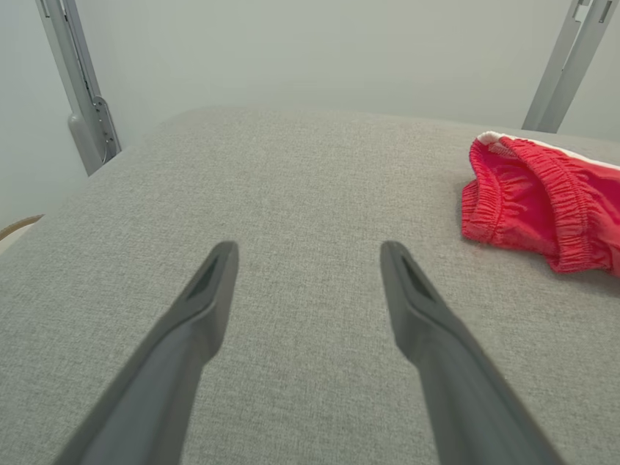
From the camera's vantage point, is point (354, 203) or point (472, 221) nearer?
point (472, 221)

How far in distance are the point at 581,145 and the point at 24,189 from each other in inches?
34.06

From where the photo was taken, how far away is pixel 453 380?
0.067 metres

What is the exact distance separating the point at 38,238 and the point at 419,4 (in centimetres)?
69.9

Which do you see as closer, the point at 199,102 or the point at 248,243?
the point at 248,243

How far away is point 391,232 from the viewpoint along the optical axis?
27.6cm

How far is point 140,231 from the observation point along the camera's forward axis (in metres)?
0.274

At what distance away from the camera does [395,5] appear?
0.655m

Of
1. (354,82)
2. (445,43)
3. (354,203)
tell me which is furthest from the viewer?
(354,82)

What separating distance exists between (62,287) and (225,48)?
2.189 ft

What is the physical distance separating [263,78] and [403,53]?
0.963ft

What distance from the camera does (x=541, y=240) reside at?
0.243m

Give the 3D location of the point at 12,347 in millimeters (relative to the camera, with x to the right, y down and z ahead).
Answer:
(-178, 69, 200)

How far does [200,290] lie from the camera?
85 mm

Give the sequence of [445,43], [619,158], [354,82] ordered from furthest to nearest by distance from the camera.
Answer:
[354,82] → [445,43] → [619,158]

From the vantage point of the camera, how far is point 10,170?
588mm

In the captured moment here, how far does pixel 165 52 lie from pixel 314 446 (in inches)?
33.14

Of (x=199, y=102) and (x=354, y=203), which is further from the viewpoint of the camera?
(x=199, y=102)

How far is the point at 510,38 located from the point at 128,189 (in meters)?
0.706

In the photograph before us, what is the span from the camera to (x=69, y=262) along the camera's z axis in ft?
0.824

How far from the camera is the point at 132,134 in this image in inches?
35.66

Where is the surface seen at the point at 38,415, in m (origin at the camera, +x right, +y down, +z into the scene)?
(-0.143, 0.097, 0.176)

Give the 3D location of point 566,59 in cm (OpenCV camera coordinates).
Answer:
(47.7, -32.1, 66.7)
